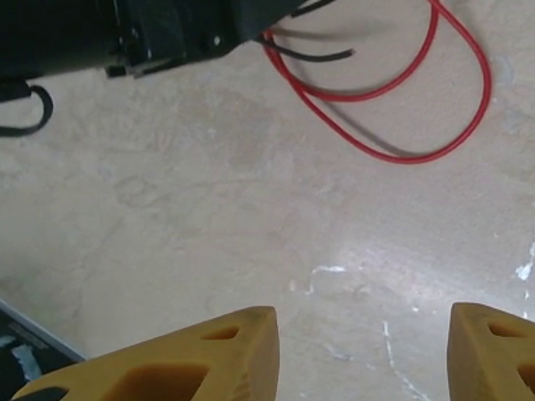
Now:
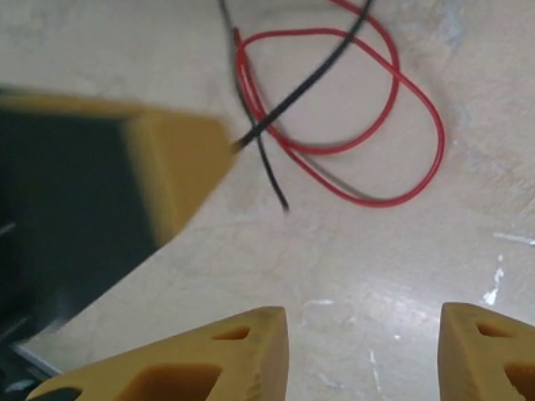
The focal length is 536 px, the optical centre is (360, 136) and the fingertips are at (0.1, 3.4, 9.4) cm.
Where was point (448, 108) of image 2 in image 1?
[489, 60]
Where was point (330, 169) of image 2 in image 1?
[352, 117]
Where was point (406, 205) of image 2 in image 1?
[435, 165]
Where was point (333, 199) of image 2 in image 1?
[352, 154]
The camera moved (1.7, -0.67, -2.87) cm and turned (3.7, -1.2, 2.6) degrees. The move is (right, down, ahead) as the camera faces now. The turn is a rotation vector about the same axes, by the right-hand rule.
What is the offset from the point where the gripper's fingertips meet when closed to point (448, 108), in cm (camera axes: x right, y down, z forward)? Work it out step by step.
In image 1: (489, 60)
Lens distortion: small
With the camera's turn undone = (489, 60) rotated by (-3.7, 1.2, -2.6) degrees = (497, 89)
Parallax in x = 497 - 448 = 49 px
Pixels from centre = 497 - 360 = 137 px
Depth = (focal length · move right - pixels from centre · move ahead) / parallax = (536 · 1.7 - 137 · (-2.87)) / 49 = (911.2 - (-393.19)) / 49 = 1304.39 / 49 = 26.6 cm
Right of the camera = (x - centre x) · depth / focal length = (448 - 360) · 26.6 / 536 = 4.4 cm
Down from the camera = (y - centre y) · depth / focal length = (108 - 136) · 26.6 / 536 = -1.4 cm
Offset = (right, down, depth) - fingertips = (4.4, -1.4, 26.6) - (0.1, 3.4, 9.4) = (4.3, -4.8, 17.2) cm
Between the fingers? no
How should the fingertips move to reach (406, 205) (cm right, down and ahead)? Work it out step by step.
In image 1: (435, 165)
Lens distortion: small
With the camera's turn undone = (435, 165) rotated by (-3.7, 1.2, -2.6) degrees = (449, 196)
Parallax in x = 449 - 406 = 43 px
Pixels from centre = 449 - 360 = 89 px
Depth = (focal length · move right - pixels from centre · move ahead) / parallax = (536 · 1.7 - 89 · (-2.87)) / 43 = (911.2 - (-255.43)) / 43 = 1166.63 / 43 = 27.1 cm
Right of the camera = (x - centre x) · depth / focal length = (406 - 360) · 27.1 / 536 = 2.3 cm
Down from the camera = (y - centre y) · depth / focal length = (205 - 136) · 27.1 / 536 = 3.5 cm
Offset = (right, down, depth) - fingertips = (2.3, 3.5, 27.1) - (0.1, 3.4, 9.4) = (2.2, 0.1, 17.7) cm
Between the fingers? no
